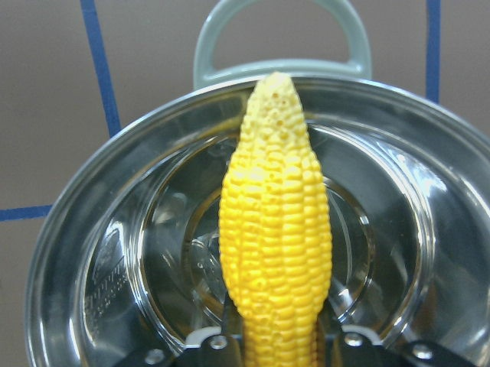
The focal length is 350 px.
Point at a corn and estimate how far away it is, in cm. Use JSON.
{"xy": [274, 219], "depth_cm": 13.6}
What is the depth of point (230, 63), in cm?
25.6
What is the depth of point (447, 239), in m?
0.197
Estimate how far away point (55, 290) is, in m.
0.157
